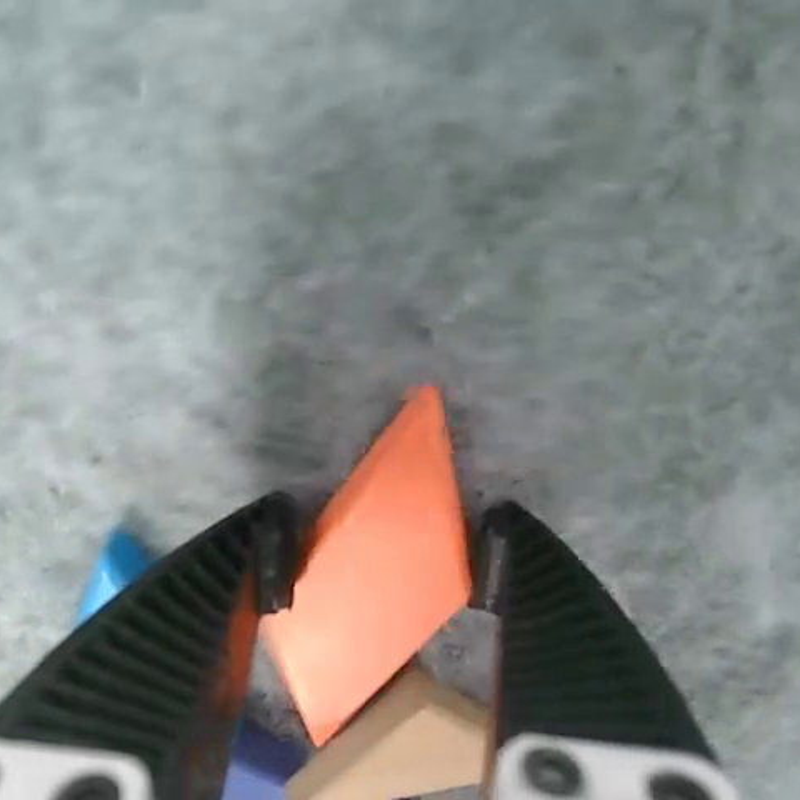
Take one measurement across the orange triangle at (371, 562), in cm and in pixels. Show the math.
Real span ≈ 2.5 cm
Opposite edges: (317, 522), (448, 619)
Apparent span = sqrt((448 - 317)^2 + (619 - 522)^2) = 163 px
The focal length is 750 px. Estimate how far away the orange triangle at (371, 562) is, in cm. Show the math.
Distance from the camera = focal length * real span / apparent span = 750 * 2.5 / 163 = 11.5 cm
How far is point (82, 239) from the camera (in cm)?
9.5
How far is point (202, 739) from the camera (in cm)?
8.4
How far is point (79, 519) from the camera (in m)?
0.119
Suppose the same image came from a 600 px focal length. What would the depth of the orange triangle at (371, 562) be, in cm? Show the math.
Distance from the camera = focal length * real span / apparent span = 600 * 2.5 / 163 = 9.2 cm
